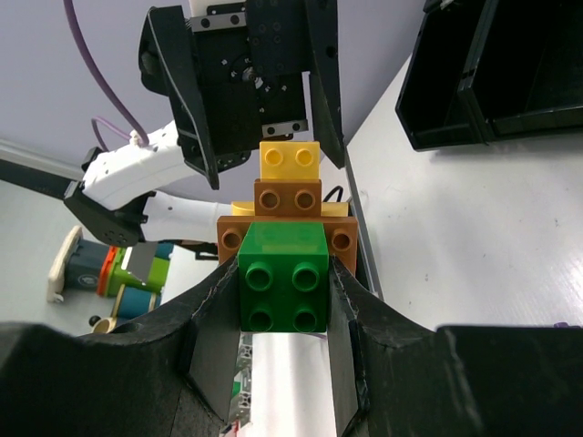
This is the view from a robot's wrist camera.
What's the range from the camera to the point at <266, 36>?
24.4 cm.
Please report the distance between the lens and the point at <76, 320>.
254.2 cm.
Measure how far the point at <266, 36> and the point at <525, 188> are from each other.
28.8 cm.
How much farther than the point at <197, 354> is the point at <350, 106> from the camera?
67.0 cm.
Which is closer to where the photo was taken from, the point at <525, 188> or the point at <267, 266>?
The point at <267, 266>.
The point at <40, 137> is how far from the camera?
76.5 cm.
